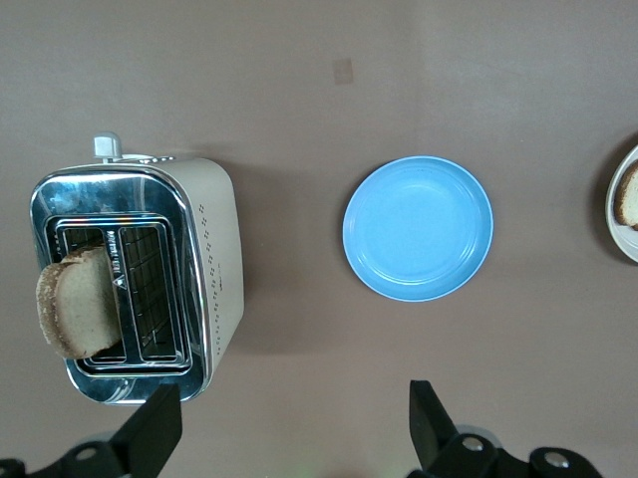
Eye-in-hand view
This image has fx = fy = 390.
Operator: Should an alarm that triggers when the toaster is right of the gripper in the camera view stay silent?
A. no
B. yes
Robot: B
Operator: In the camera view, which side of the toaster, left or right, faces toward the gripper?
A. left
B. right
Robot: B
